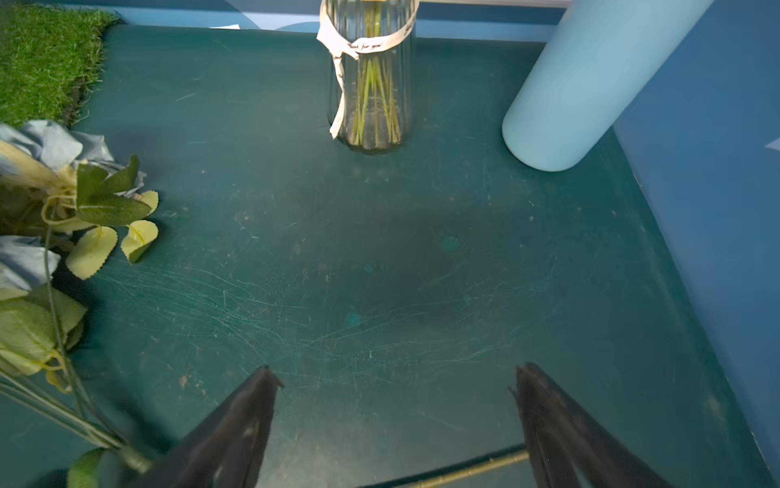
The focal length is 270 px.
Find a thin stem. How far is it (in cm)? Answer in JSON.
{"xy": [479, 469], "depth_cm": 21.1}
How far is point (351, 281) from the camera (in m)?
0.267
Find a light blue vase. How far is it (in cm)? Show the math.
Pixel: (582, 84)
Endpoints: (555, 30), (636, 96)
Span in the image = √((636 - 555)² + (96 - 30)²) = 104 px
Actual span ≈ 9.2 cm
Depth = focal length × actual span / span in the image = 270 × 9.2 / 104 = 23.9 cm
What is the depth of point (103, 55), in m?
0.384
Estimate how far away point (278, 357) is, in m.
0.235
